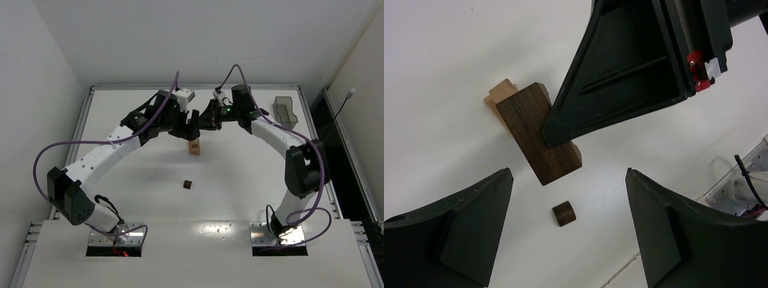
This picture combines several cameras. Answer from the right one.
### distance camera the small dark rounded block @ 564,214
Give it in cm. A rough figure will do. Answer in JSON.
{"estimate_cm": 38}

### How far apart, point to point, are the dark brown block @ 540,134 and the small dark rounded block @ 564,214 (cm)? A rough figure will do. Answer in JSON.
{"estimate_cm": 26}

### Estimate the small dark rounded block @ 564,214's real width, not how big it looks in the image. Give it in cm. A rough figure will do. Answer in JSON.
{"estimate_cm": 3}

